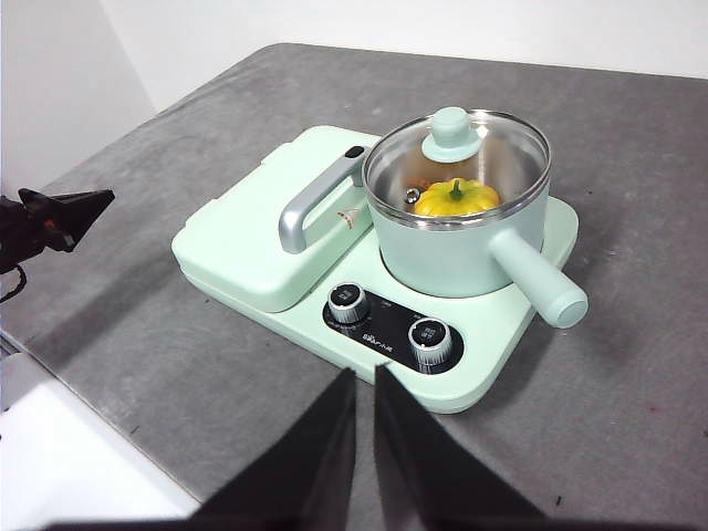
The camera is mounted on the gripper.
(1) Tell me how far into the scene the spot at pixel (573, 152) sits, measured from the camera. A rough figure will do.
Solution: 633 millimetres
(2) Can you tell me whether the spot at pixel (364, 394) or the spot at pixel (676, 61) is closer to the camera?
Solution: The spot at pixel (364, 394)
(3) The small mint-green cylindrical steamer pot at (460, 249) nearer to the lens than the spot at pixel (226, 25)? (Y/N)
Solution: Y
